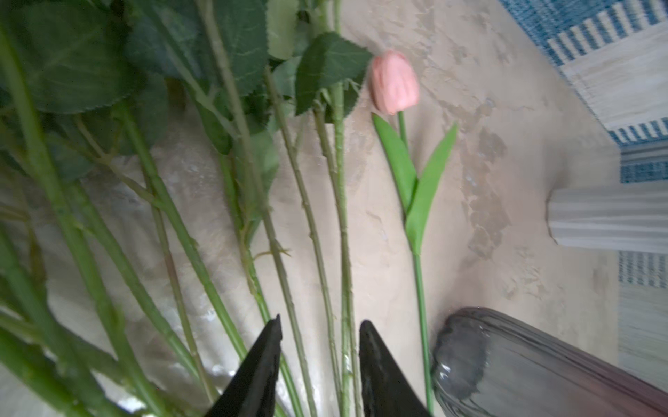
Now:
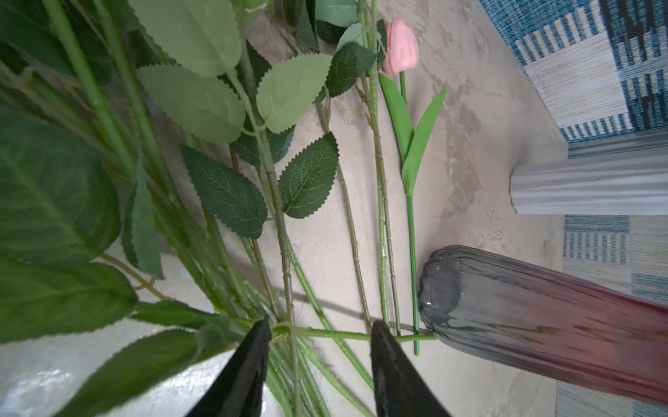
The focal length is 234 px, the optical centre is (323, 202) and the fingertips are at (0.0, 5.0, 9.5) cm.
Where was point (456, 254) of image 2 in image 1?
[476, 325]
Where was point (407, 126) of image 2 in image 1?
[409, 174]
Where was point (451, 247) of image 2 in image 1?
[471, 312]
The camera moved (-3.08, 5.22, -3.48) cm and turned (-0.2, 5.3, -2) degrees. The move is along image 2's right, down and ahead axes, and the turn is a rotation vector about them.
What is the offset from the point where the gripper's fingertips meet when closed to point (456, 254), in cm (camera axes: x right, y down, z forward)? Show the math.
Same point in image 1: (476, 325)
Lens distortion: small
Without the rotation = (476, 325) rotated by (0.2, -5.3, 2) degrees = (443, 322)
Shift in y = 322 − 254 = 68 px
Pixels from centre = 322 − 202 = 120 px
Depth = (focal length × move down − pixels from centre × move ahead) ÷ shift = (234 × 5.22 − 120 × (-3.48)) ÷ 68 = (1221.48 − (-417.6)) ÷ 68 = 1639.08 ÷ 68 = 24.1 cm
Right of the camera ≈ 13.7 cm
Down from the camera ≈ 5.1 cm
From the fingertips = (right, down, depth) − fingertips = (13.7, 5.1, 24.1) − (0.0, 5.0, 9.5) = (13.7, 0.1, 14.6) cm
Between the fingers? no
